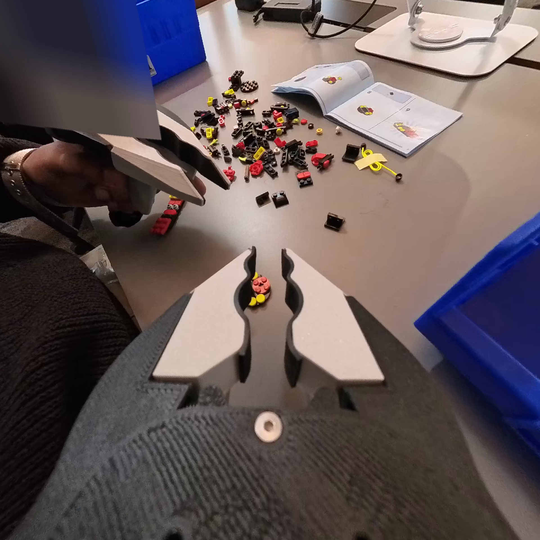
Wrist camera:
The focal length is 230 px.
Q1. Work out how far the spot at pixel [503, 360] is from the camera's viewpoint. Measure in centimeters.
A1. About 11.6 centimetres from the camera.

Q2. What's the distance from my viewpoint to the spot at pixel [261, 363]? Measure in centimeters.
A2. Depth: 18.2 centimetres.

Q3. Using depth, how far is the spot at pixel [330, 44] from the open instruction booklet seen at [371, 105]? Measure in centimeters.
A3. Around 23.4 centimetres.

Q4. Distance of the spot at pixel [14, 480] from the lens? Measure in centimeters.
A4. I'd say 11.2 centimetres.

